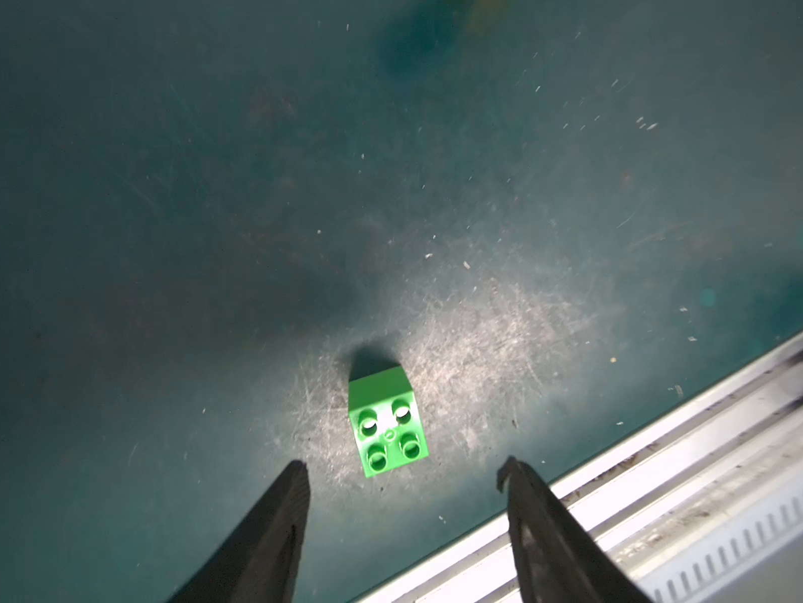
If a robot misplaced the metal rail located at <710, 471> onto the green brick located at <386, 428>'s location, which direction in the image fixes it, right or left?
right
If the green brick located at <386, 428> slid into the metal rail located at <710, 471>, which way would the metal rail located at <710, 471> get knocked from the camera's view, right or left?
right
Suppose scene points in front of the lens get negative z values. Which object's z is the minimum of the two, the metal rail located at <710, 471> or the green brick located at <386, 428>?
the metal rail
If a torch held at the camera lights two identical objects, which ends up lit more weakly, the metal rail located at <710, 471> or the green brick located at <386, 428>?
the metal rail
